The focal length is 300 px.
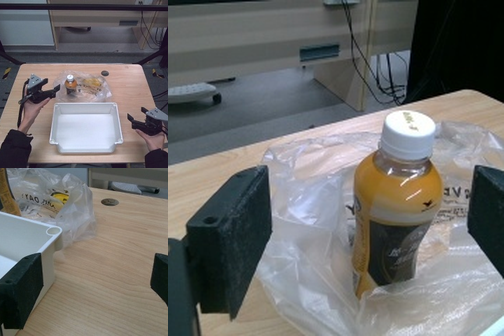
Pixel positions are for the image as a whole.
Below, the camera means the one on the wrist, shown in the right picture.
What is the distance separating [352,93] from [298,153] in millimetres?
1555

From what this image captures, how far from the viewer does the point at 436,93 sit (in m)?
1.514

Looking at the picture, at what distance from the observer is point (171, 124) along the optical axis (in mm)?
1596

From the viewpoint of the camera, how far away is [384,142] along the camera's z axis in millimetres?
176

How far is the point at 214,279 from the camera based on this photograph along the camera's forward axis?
0.069 metres

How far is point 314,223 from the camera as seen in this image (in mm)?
218

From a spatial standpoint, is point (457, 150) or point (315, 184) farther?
point (457, 150)

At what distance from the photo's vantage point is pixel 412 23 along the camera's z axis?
1627 millimetres

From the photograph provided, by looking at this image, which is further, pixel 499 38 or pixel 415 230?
pixel 499 38

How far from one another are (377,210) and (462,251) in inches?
2.32

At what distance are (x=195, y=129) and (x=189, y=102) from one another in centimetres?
31.6

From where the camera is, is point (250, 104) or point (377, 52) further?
point (250, 104)

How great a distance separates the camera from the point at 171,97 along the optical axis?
5.323 ft

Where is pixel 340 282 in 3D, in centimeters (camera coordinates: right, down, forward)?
(0.3, 7.4, 19.6)

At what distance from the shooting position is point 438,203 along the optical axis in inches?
7.30

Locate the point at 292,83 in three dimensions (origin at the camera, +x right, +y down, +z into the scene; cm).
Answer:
(-29.9, -57.4, 205.9)

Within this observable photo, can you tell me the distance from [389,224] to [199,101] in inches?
74.10
